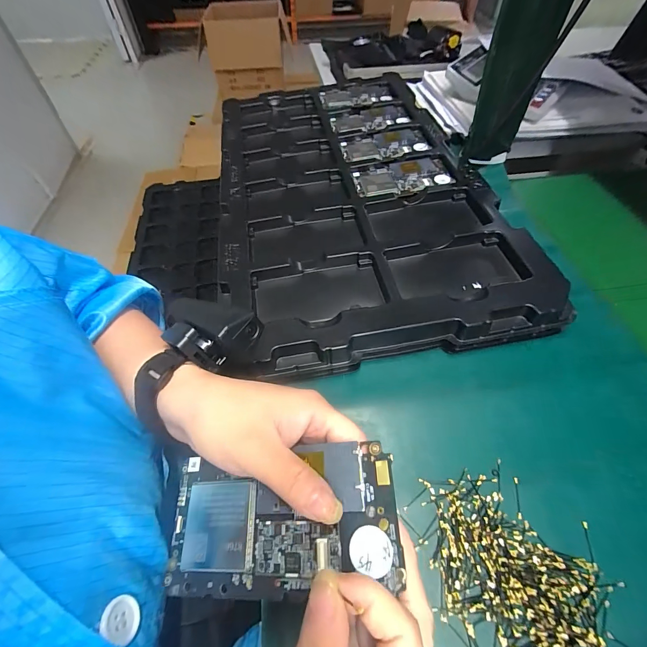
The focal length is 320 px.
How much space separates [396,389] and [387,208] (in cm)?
23.3

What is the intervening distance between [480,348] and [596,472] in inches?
4.84

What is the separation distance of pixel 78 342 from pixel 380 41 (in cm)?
78.7

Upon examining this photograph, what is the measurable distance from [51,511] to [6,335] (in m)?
0.088

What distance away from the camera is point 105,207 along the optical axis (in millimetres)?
1674

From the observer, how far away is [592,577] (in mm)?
207

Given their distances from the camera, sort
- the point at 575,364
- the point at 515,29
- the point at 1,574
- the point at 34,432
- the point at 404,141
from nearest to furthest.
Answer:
1. the point at 1,574
2. the point at 34,432
3. the point at 575,364
4. the point at 515,29
5. the point at 404,141

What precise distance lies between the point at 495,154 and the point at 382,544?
49.6cm

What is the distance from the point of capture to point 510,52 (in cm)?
36.8

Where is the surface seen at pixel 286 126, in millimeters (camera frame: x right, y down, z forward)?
(-62, -328, 534)

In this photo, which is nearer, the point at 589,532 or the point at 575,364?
the point at 589,532

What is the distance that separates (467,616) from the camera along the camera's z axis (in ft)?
0.654

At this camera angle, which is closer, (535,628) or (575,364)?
(535,628)

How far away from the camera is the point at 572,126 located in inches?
19.55

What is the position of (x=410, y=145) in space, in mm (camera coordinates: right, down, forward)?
(126, -258, 466)

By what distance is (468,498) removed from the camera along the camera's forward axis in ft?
0.769

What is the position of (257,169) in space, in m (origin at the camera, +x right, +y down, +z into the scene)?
(-0.101, -0.235, 0.488)

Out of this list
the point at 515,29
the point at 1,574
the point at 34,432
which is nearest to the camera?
the point at 1,574

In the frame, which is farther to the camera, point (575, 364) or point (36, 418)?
point (575, 364)

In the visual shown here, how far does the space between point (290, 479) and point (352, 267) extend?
24.4 cm

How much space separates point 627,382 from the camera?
0.278 meters

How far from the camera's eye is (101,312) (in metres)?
0.239

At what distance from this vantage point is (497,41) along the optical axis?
0.372 metres
